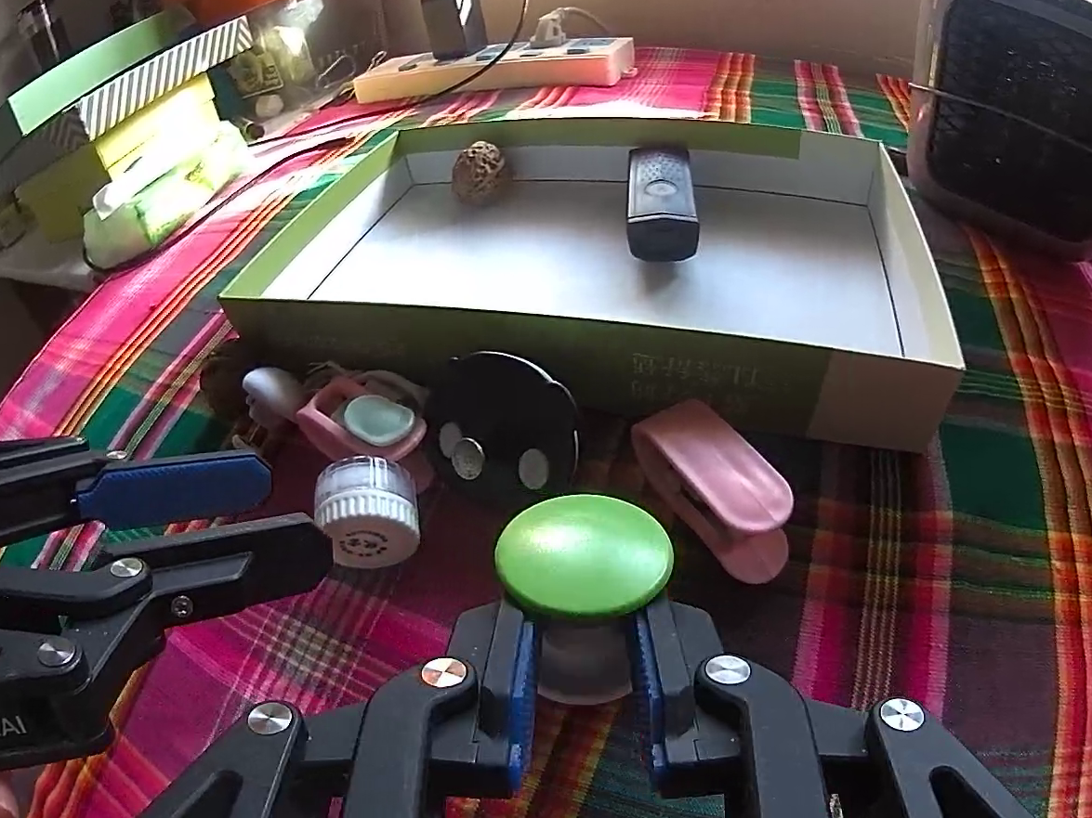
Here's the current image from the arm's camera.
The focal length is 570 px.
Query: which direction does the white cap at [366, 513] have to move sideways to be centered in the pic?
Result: right
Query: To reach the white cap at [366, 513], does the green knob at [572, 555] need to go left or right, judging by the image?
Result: left
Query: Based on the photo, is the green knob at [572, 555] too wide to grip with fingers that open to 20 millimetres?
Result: yes
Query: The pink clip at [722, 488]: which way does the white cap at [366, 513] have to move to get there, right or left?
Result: right
